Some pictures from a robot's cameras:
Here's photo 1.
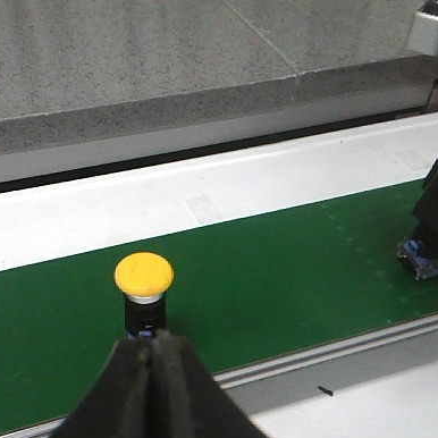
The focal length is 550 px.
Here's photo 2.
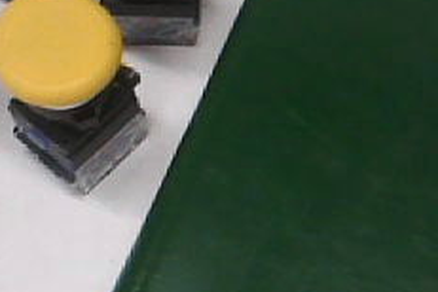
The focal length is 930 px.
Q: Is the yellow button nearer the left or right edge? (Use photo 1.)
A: left
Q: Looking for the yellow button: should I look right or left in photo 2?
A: left
